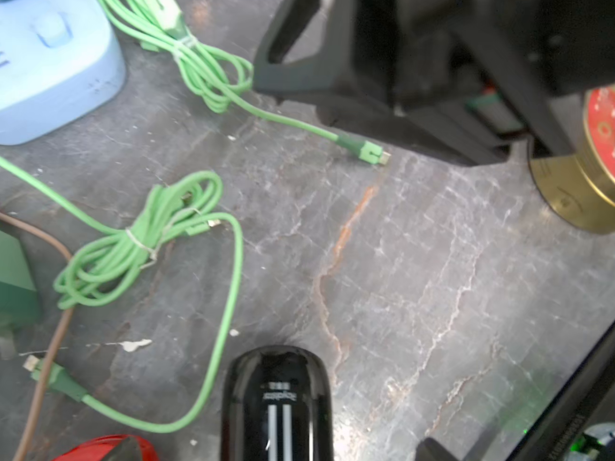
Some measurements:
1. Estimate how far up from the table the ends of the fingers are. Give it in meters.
0.086 metres.
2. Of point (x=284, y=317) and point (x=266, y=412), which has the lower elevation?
Point (x=284, y=317).
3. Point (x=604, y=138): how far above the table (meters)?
0.040 metres.
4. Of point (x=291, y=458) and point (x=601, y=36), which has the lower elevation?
Point (x=291, y=458).
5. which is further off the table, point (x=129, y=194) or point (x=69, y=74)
Point (x=69, y=74).
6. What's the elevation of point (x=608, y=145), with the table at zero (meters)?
0.040 metres.
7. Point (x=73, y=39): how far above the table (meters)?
0.030 metres.
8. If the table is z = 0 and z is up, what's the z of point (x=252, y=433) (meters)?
0.033 metres.
